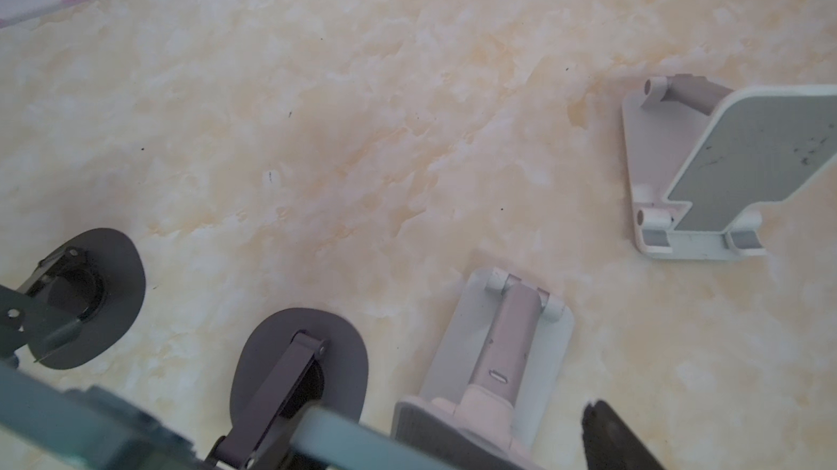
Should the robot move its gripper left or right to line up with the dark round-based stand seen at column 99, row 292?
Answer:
left
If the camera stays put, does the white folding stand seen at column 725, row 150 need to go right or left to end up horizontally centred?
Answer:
left
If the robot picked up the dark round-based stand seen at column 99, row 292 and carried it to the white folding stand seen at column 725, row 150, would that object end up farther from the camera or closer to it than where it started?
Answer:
closer
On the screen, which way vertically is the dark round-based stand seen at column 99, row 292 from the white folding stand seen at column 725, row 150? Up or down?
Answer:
down
